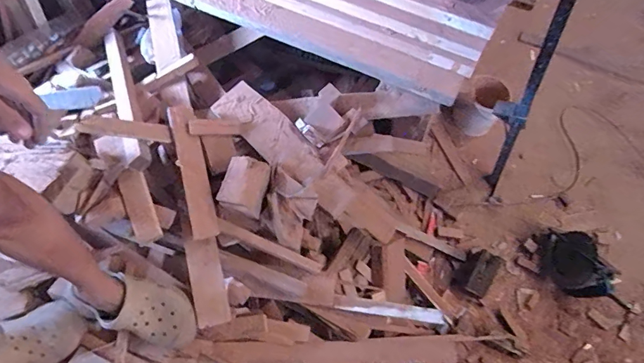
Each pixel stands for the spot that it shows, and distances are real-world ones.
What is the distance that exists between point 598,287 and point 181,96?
4.974ft

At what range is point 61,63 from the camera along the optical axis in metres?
1.221

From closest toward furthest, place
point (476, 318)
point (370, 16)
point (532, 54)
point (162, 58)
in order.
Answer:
point (370, 16) < point (162, 58) < point (476, 318) < point (532, 54)

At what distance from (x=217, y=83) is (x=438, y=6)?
602 millimetres

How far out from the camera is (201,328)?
0.885 m

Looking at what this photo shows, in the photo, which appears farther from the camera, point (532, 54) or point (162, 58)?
point (532, 54)

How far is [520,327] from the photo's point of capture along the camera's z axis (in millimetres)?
1549

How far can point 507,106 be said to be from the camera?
4.739 ft

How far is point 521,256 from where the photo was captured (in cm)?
161.8

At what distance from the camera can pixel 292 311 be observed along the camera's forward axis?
1.205 metres

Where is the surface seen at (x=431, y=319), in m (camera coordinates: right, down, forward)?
(0.237, 0.297, 0.915)

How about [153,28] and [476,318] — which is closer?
[153,28]

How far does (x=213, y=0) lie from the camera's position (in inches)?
43.58

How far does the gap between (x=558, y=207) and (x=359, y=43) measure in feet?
3.924

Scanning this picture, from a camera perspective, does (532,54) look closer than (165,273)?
No

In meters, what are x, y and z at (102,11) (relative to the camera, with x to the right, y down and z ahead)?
(-0.632, -0.489, 1.223)

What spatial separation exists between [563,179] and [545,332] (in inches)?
25.95

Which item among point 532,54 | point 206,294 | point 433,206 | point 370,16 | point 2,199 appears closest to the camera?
point 2,199

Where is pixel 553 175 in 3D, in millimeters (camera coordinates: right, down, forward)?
(998, -26, 1833)

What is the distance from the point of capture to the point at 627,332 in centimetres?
152.4

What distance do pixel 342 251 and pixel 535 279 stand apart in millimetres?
815

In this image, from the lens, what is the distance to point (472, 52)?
3.125ft

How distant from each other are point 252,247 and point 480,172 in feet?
3.894
